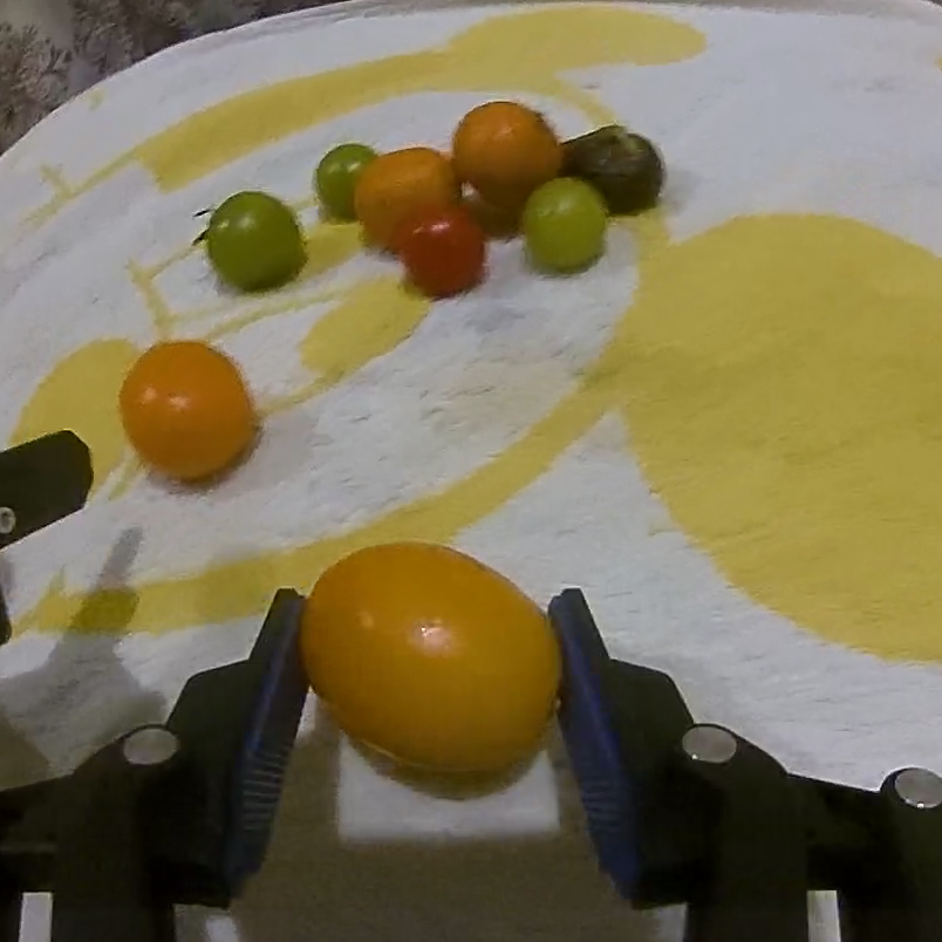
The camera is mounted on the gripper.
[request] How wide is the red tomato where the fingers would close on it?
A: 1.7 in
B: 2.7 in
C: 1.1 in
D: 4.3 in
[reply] C
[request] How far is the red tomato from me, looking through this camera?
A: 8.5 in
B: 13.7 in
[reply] A
